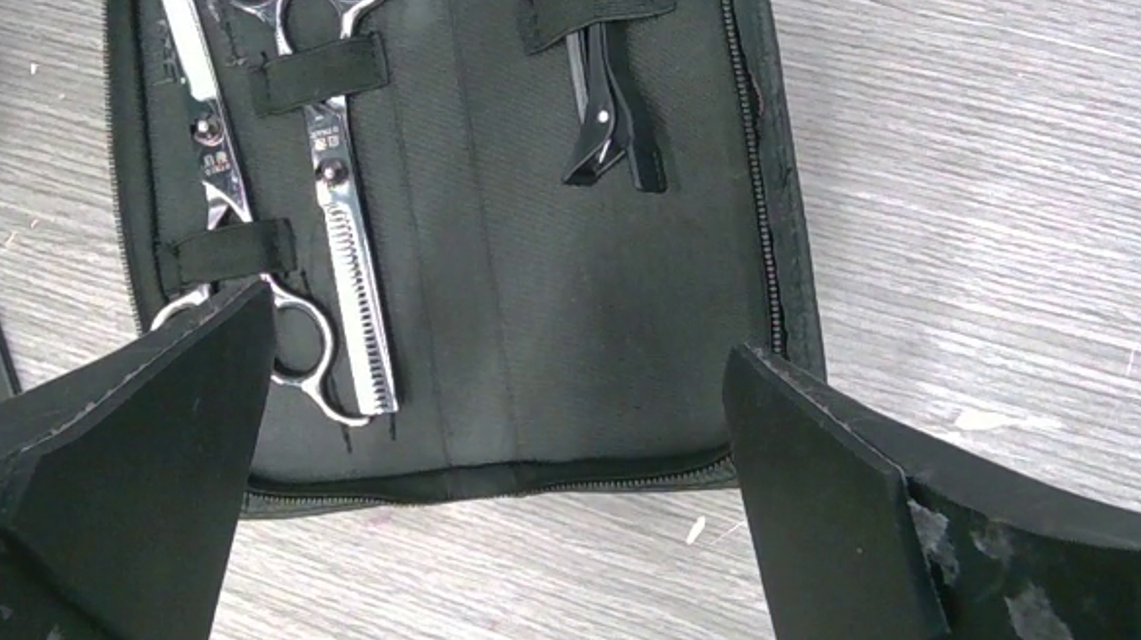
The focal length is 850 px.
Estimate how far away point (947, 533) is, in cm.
7.5
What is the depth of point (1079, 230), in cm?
22.6
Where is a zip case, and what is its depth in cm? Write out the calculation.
Location: (553, 152)
Endpoints: (112, 167), (787, 122)
Size in pixels = √((787 - 112)² + (167 - 122)²) = 676 px
Real size ≈ 19.3 cm
Depth = focal length × real size / size in pixels = 850 × 19.3 / 676 = 24.3 cm
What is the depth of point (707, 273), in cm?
21.4
